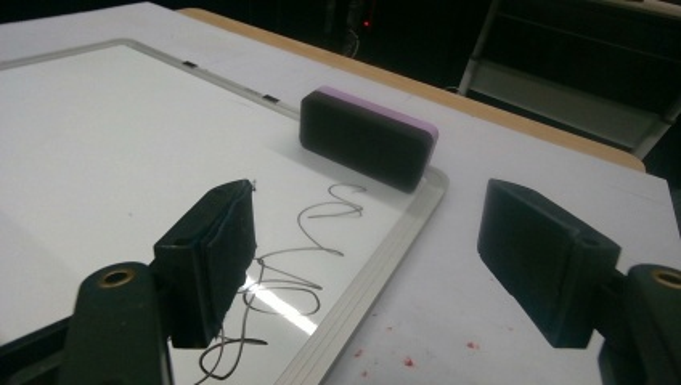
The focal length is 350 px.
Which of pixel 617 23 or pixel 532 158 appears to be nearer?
pixel 532 158

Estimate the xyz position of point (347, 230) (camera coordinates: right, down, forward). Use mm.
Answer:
(6, 25, 241)

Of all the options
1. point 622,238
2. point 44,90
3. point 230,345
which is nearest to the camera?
point 230,345

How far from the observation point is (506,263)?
9.2 centimetres

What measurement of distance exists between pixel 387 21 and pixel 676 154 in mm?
1314

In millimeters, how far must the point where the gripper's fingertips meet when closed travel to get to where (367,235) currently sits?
129

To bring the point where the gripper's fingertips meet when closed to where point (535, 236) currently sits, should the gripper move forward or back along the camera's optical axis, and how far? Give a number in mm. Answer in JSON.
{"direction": "back", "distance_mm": 30}

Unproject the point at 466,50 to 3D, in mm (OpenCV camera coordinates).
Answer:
(563, -633, 1532)

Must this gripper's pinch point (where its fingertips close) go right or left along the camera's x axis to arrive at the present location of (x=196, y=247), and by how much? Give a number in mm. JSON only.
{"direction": "left", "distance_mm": 37}

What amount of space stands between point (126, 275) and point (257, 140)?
0.834 feet

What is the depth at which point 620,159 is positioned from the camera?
0.42 meters

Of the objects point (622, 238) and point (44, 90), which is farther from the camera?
point (44, 90)

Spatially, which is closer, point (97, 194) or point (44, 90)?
point (97, 194)

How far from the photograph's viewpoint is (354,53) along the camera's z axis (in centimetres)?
192.4

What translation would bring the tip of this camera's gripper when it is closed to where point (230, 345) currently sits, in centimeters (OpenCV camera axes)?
(-6.3, 6.7, 5.9)

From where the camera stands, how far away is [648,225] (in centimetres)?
29.6

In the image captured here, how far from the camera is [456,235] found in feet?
0.85

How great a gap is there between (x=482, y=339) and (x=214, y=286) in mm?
177

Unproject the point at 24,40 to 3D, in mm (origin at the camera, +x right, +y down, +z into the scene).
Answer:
(-391, -190, 432)

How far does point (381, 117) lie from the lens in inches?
10.22

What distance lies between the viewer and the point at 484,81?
5.115 feet

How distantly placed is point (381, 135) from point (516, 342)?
0.16 meters

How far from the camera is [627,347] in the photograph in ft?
0.21

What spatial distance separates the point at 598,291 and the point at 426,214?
18.9 cm

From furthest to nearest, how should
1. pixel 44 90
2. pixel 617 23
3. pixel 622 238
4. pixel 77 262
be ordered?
pixel 617 23, pixel 44 90, pixel 622 238, pixel 77 262

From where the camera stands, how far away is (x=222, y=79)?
0.39 metres

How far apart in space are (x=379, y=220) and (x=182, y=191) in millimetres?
144
